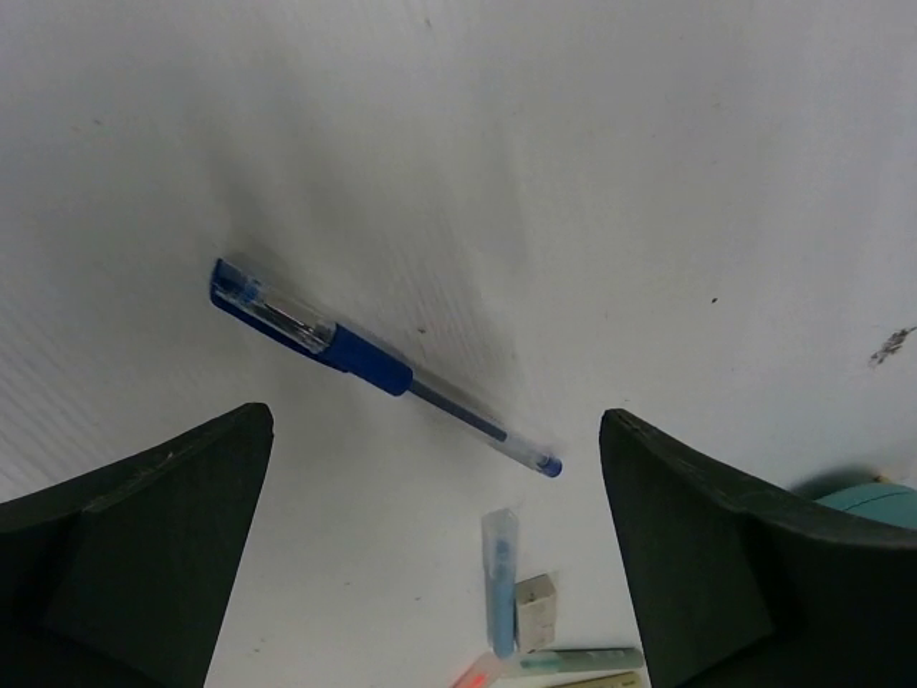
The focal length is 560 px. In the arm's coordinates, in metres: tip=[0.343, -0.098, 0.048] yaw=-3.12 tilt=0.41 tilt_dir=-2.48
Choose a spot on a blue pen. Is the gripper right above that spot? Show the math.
Blue pen: pixel (288, 321)
Going straight down, the gripper lands at: (406, 358)
Offset right in the picture ≈ -0.032 m
Offset up in the picture ≈ 0.021 m
Picture right, in the arm's axes = (cos(yaw), sin(yaw)) = (cos(-3.12), sin(-3.12)) = (-1.000, -0.022)
Picture up, in the arm's axes = (-sin(yaw), cos(yaw)) = (0.022, -1.000)
Move = offset right × picture right + offset up × picture up = -0.032 × (-1.000, -0.022) + 0.021 × (0.022, -1.000) = (0.032, -0.020) m
New position = tip + move = (0.343, -0.098) + (0.032, -0.020) = (0.375, -0.118) m
Length of the move = √(0.032² + (-0.020)²) = 0.038 m
Lined up (within 0.02 m)? 0.038 ≥ 0.02, so no
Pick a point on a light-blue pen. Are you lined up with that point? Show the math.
Light-blue pen: pixel (502, 523)
Going straight down, the gripper lands at: (406, 358)
Offset right in the picture ≈ 0.038 m
Offset up in the picture ≈ -0.100 m
Picture right, in the arm's axes = (cos(yaw), sin(yaw)) = (cos(-3.12), sin(-3.12)) = (-1.000, -0.022)
Picture up, in the arm's axes = (-sin(yaw), cos(yaw)) = (0.022, -1.000)
Move = offset right × picture right + offset up × picture up = 0.038 × (-1.000, -0.022) + (-0.100) × (0.022, -1.000) = (-0.040, 0.099) m
New position = tip + move = (0.343, -0.098) + (-0.040, 0.099) = (0.303, 0.001) m
Length of the move = √((-0.040)² + 0.099²) = 0.107 m
Lined up (within 0.02 m)? 0.107 ≥ 0.02, so no
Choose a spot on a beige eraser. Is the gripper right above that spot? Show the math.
Beige eraser: pixel (536, 595)
Going straight down, the gripper lands at: (406, 358)
Offset right in the picture ≈ 0.055 m
Offset up in the picture ≈ -0.153 m
Picture right, in the arm's axes = (cos(yaw), sin(yaw)) = (cos(-3.12), sin(-3.12)) = (-1.000, -0.022)
Picture up, in the arm's axes = (-sin(yaw), cos(yaw)) = (0.022, -1.000)
Move = offset right × picture right + offset up × picture up = 0.055 × (-1.000, -0.022) + (-0.153) × (0.022, -1.000) = (-0.058, 0.152) m
New position = tip + move = (0.343, -0.098) + (-0.058, 0.152) = (0.285, 0.054) m
Length of the move = √((-0.058)² + 0.152²) = 0.163 m
Lined up (within 0.02 m)? 0.163 ≥ 0.02, so no
